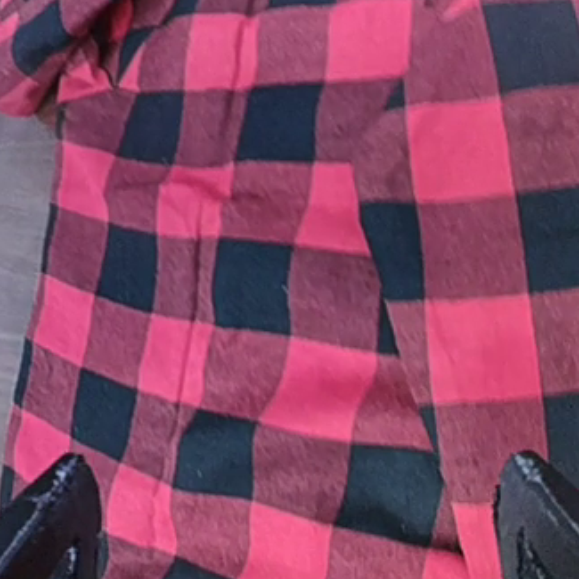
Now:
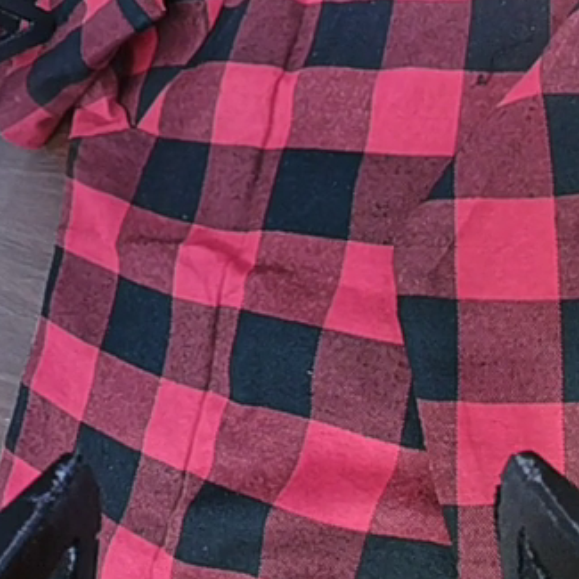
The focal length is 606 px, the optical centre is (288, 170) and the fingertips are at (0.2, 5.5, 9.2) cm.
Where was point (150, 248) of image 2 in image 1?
[135, 193]
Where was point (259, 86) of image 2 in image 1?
[225, 33]
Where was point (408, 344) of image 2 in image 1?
[374, 251]
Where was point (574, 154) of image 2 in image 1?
[516, 55]
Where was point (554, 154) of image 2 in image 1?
[497, 56]
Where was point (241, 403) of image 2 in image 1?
[225, 328]
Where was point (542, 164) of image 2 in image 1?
[486, 67]
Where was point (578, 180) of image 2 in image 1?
[522, 79]
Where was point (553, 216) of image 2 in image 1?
[500, 114]
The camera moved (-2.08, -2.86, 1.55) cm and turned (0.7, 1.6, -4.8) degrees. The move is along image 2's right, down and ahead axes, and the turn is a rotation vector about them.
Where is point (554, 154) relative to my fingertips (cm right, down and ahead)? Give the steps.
In image 1: (497, 56)
Lens distortion: noticeable, but triangulation still works here
Corrected for the turn = (497, 56) rotated by (-0.7, -1.6, 4.8) degrees = (486, 82)
Disparity in y = 82 - 154 = -72 px
Pixels from centre = 82 - 170 = -88 px
Depth = (focal length × move down - pixels from centre × move ahead) / disparity = (606 × (-2.86) - (-88) × 1.55) / (-72) = (-1733.16 - (-136.4)) / (-72) = -1596.76 / (-72) = 22.2 cm
Right of the camera ≈ 10.4 cm
Down from the camera ≈ -0.7 cm
Offset = (right, down, depth) - fingertips = (10.4, -0.7, 22.2) - (0.2, 5.5, 9.2) = (10.2, -6.2, 13.0) cm
Is that point where the fingertips would close? no
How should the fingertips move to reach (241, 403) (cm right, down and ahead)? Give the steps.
In image 1: (225, 328)
Lens distortion: too large to triangulate
Depth ≈ 24.4 cm
Right of the camera ≈ -2.0 cm
Down from the camera ≈ 9.9 cm
Offset = (right, down, depth) - fingertips = (-2.0, 9.9, 24.4) - (0.2, 5.5, 9.2) = (-2.2, 4.4, 15.2) cm
Is that point where the fingertips would close? no
